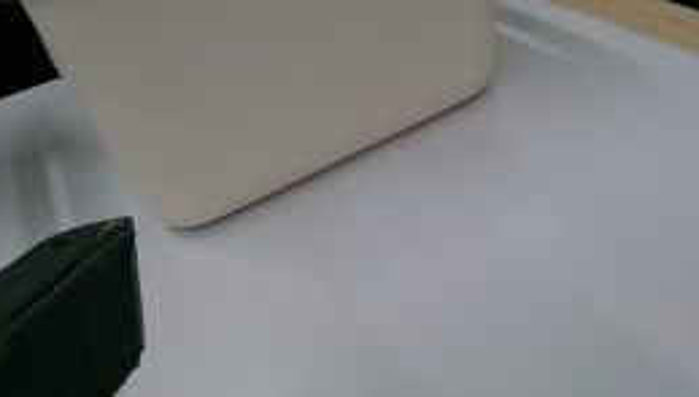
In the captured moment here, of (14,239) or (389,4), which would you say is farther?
(14,239)

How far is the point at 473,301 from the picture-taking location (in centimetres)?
26.7

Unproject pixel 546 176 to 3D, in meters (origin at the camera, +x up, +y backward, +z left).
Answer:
(0.012, -0.323, -0.110)

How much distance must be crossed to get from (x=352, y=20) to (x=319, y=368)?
0.568 feet

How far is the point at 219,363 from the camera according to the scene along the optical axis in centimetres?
26.7

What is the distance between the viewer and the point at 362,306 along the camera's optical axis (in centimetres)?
27.7

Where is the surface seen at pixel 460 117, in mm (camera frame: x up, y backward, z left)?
(53, -379, -72)

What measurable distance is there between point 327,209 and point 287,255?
0.038 meters

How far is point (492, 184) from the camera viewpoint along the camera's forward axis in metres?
0.325

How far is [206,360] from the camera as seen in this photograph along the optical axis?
0.269 metres

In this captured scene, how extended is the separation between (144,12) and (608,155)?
25.1 centimetres

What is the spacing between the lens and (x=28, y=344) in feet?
0.214

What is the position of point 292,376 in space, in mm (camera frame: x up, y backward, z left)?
(-77, -254, 24)

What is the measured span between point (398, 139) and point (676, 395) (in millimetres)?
212

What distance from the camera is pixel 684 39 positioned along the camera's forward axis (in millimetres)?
416

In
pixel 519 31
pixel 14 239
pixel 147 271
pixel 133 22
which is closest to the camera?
pixel 133 22

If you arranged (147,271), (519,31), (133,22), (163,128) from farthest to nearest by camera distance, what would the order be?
(519,31) > (147,271) > (163,128) > (133,22)

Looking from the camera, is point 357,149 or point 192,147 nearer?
point 192,147

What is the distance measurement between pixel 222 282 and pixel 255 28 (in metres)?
0.128

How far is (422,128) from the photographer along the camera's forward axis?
0.376 meters

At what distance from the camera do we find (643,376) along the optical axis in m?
0.225

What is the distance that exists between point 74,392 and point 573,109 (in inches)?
13.76

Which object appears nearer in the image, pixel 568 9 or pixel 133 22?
pixel 133 22
